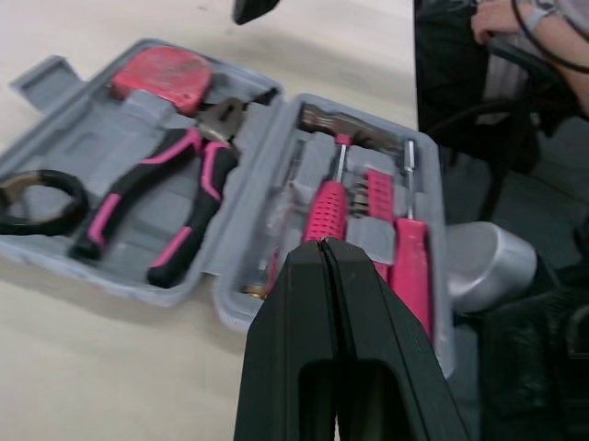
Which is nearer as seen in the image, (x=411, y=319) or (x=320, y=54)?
(x=411, y=319)

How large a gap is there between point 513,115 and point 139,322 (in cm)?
91.9

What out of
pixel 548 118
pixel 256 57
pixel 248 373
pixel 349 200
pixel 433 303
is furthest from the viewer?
pixel 548 118

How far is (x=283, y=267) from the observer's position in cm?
7.5

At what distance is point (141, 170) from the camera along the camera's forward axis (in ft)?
0.652

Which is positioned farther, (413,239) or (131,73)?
(131,73)

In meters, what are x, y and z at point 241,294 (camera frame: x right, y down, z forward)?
(-0.024, 0.035, 0.171)

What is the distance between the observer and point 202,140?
0.232 m

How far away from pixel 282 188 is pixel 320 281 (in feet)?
0.520

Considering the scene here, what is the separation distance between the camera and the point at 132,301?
0.175 meters

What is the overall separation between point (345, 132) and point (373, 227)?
3.59 inches

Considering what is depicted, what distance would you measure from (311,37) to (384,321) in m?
0.407

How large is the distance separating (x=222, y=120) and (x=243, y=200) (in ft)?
0.240

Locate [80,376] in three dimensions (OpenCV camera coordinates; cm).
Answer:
(-9.0, 6.7, 15.2)

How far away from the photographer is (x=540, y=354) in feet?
0.764

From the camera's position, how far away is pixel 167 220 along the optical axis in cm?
19.6

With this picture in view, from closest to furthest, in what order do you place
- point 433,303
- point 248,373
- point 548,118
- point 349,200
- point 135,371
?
point 248,373
point 135,371
point 433,303
point 349,200
point 548,118

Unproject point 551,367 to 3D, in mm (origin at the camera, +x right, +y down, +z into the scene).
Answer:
(164, 93, 223)

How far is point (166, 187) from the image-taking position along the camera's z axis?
208mm

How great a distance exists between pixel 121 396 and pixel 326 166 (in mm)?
174

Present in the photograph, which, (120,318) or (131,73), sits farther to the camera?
(131,73)

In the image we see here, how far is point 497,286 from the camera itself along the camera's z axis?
13.48 inches

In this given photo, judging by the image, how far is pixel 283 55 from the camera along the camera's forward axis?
36.3cm
